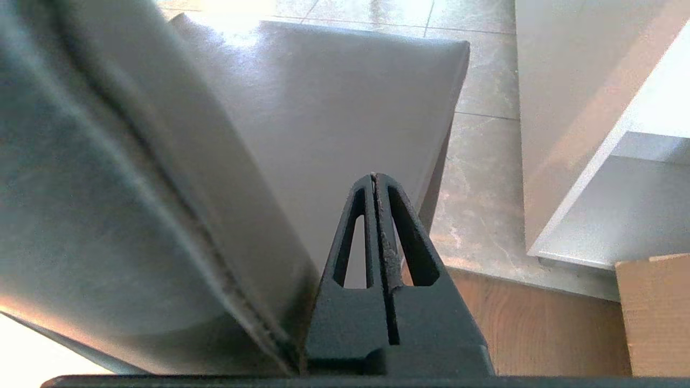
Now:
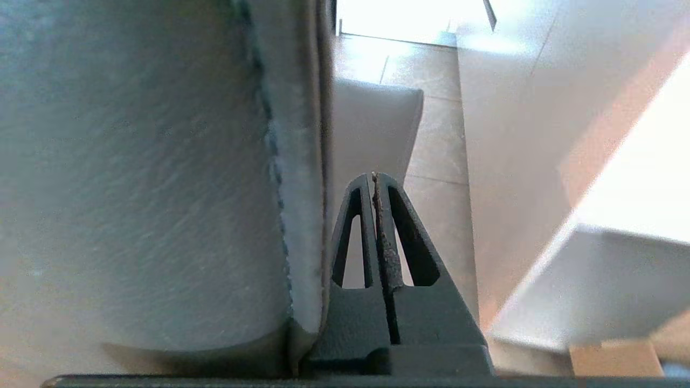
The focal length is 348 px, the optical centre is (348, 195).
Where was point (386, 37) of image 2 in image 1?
out of view
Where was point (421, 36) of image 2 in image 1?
out of view
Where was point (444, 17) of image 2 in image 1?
out of view
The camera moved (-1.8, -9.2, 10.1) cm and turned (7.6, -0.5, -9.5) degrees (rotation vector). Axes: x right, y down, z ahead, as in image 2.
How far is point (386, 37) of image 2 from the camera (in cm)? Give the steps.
Match in image 1: out of view, so can't triangulate
Estimated depth ≈ 197.5 cm
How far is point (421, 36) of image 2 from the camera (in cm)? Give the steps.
Match in image 1: out of view, so can't triangulate
Estimated depth ≈ 195.6 cm
